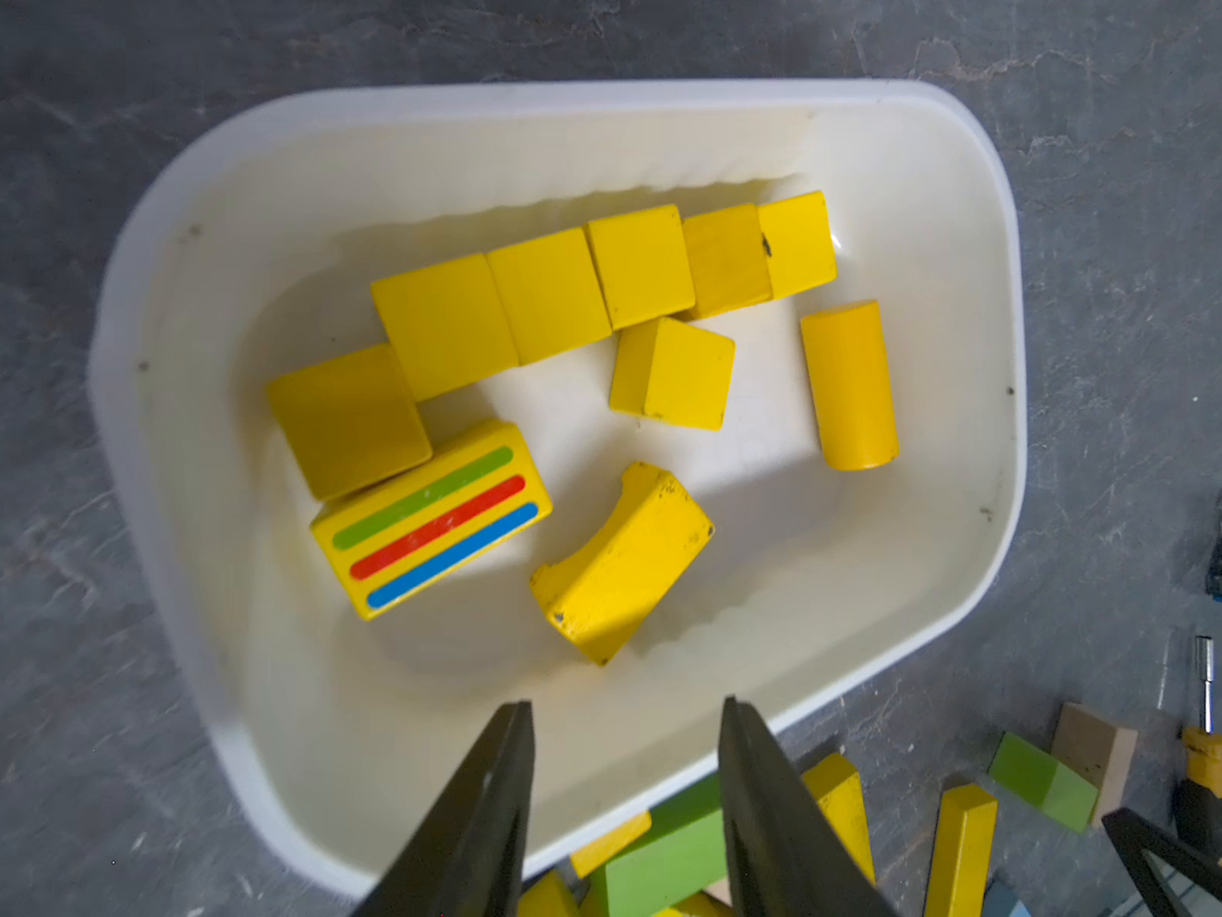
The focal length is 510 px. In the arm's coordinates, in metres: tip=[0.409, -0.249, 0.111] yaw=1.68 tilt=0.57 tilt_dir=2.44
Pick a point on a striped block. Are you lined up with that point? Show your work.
Striped block: pixel (408, 529)
Going straight down, the gripper lands at: (509, 578)
Error right in the picture ~ -0.033 m
Error up in the picture ~ 0.026 m
Picture right, in the arm's axes = (cos(yaw), sin(yaw)) = (cos(1.68), sin(1.68)) = (-0.109, 0.994)
Picture up, in the arm's axes = (-sin(yaw), cos(yaw)) = (-0.994, -0.109)
Move = error right * picture right + error up * picture up = -0.033 * (-0.109, 0.994) + 0.026 * (-0.994, -0.109) = (-0.022, -0.036) m
Goal = tip + move = (0.409, -0.249) + (-0.022, -0.036) = (0.387, -0.285) m
Distance to move = sqrt((-0.022)**2 + (-0.036)**2) = 0.042 m
Lined up (within 0.02 m)? 0.042 >= 0.02, so no
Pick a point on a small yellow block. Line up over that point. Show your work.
Small yellow block: pixel (596, 594)
Going straight down, the gripper lands at: (509, 578)
Error right in the picture ~ 0.021 m
Error up in the picture ~ 0.001 m
Picture right, in the arm's axes = (cos(yaw), sin(yaw)) = (cos(1.68), sin(1.68)) = (-0.109, 0.994)
Picture up, in the arm's axes = (-sin(yaw), cos(yaw)) = (-0.994, -0.109)
Move = error right * picture right + error up * picture up = 0.021 * (-0.109, 0.994) + 0.001 * (-0.994, -0.109) = (-0.003, 0.021) m
Goal = tip + move = (0.409, -0.249) + (-0.003, 0.021) = (0.406, -0.228) m
Distance to move = sqrt((-0.003)**2 + 0.021**2) = 0.021 m
Lined up already (within 0.02 m)? 0.021 >= 0.02, so no
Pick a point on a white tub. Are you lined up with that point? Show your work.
White tub: pixel (337, 189)
Going straight down, the gripper lands at: (509, 578)
Error right in the picture ~ -0.045 m
Error up in the picture ~ 0.101 m
Picture right, in the arm's axes = (cos(yaw), sin(yaw)) = (cos(1.68), sin(1.68)) = (-0.109, 0.994)
Picture up, in the arm's axes = (-sin(yaw), cos(yaw)) = (-0.994, -0.109)
Move = error right * picture right + error up * picture up = -0.045 * (-0.109, 0.994) + 0.101 * (-0.994, -0.109) = (-0.095, -0.056) m
Goal = tip + move = (0.409, -0.249) + (-0.095, -0.056) = (0.314, -0.305) m
Distance to move = sqrt((-0.095)**2 + (-0.056)**2) = 0.110 m
Lined up (within 0.02 m)? 0.110 >= 0.02, so no
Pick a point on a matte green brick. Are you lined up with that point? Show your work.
Matte green brick: pixel (1029, 772)
Going straight down, the gripper lands at: (509, 578)
Error right in the picture ~ 0.295 m
Error up in the picture ~ -0.146 m
Picture right, in the arm's axes = (cos(yaw), sin(yaw)) = (cos(1.68), sin(1.68)) = (-0.109, 0.994)
Picture up, in the arm's axes = (-sin(yaw), cos(yaw)) = (-0.994, -0.109)
Move = error right * picture right + error up * picture up = 0.295 * (-0.109, 0.994) + (-0.146) * (-0.994, -0.109) = (0.113, 0.309) m
Goal = tip + move = (0.409, -0.249) + (0.113, 0.309) = (0.522, 0.060) m
Distance to move = sqrt(0.113**2 + 0.309**2) = 0.329 m
Lined up (within 0.02 m)? 0.329 >= 0.02, so no
